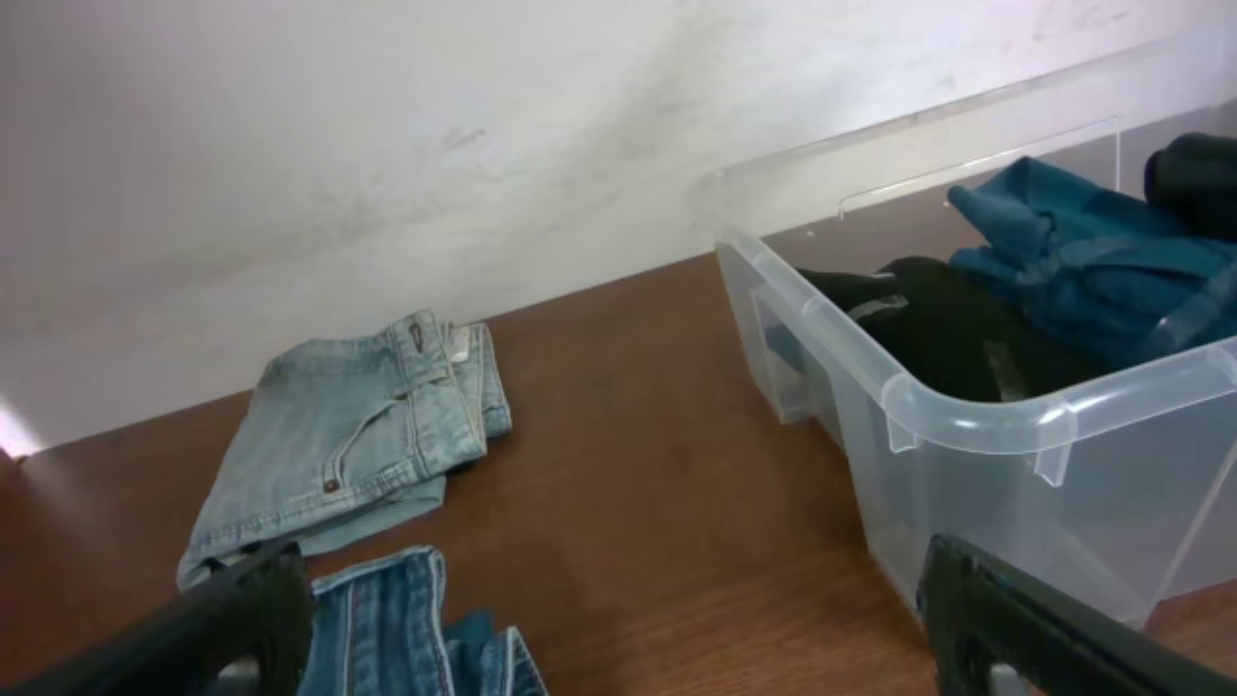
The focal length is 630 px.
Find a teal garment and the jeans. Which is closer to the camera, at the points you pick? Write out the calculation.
Teal garment: pixel (1114, 281), depth ≈ 28.8 cm
Jeans: pixel (379, 408), depth ≈ 47.0 cm
Depths: 28.8 < 47.0
Closer: teal garment
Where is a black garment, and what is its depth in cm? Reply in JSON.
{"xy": [1191, 167], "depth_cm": 30.6}
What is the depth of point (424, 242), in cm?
59.5
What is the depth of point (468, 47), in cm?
52.6
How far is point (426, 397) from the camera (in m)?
0.465
